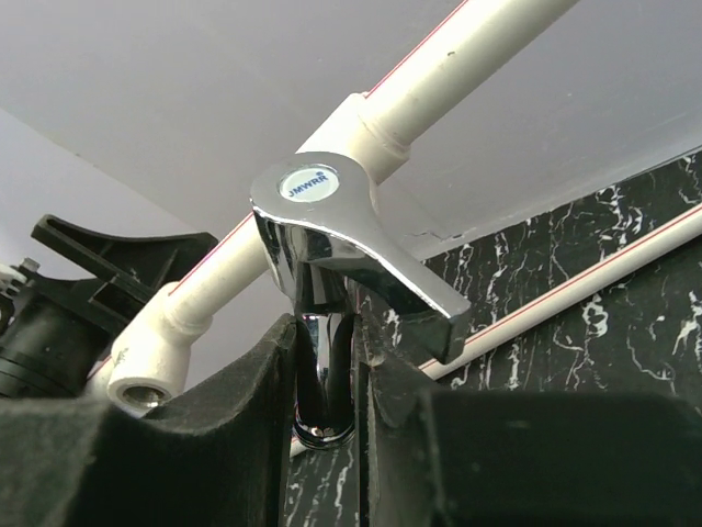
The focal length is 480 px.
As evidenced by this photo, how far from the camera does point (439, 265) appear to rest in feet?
2.46

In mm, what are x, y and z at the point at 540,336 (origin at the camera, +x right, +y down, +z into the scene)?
(215, 83, 538)

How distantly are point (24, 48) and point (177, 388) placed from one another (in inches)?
26.30

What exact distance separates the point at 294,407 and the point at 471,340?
478 mm

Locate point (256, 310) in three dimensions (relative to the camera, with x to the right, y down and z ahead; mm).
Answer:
(-190, 94, 953)

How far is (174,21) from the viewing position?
0.58 m

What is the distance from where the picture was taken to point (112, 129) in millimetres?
758

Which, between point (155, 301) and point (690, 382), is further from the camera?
point (690, 382)

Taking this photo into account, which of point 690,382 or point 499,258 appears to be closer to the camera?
point 690,382

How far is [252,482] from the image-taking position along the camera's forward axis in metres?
0.08

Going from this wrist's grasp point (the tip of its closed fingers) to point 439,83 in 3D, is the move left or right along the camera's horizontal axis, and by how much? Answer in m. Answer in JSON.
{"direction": "right", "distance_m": 0.038}

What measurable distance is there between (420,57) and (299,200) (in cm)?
8.2

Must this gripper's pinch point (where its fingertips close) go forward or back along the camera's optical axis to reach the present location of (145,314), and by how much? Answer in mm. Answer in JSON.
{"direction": "forward", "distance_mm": 109}

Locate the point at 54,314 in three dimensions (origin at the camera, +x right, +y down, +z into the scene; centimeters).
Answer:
(-18.2, 3.1, 28.9)

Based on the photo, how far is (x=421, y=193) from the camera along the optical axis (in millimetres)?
701

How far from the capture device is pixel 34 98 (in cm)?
74.3

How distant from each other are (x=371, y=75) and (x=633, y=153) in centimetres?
32.3

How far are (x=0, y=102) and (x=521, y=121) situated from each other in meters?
0.80

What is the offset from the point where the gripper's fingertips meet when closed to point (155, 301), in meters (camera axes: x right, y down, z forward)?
(-0.098, 0.001, 0.108)

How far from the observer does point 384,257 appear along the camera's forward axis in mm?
107

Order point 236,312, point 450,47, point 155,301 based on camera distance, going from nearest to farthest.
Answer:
point 450,47 < point 155,301 < point 236,312

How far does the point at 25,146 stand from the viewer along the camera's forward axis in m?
0.77

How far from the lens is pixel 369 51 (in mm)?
551

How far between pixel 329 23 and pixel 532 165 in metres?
0.30

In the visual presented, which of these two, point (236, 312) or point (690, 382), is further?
point (236, 312)

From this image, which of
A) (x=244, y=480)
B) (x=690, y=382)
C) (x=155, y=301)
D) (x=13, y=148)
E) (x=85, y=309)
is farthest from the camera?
(x=13, y=148)

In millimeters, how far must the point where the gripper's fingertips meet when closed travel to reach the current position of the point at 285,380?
31
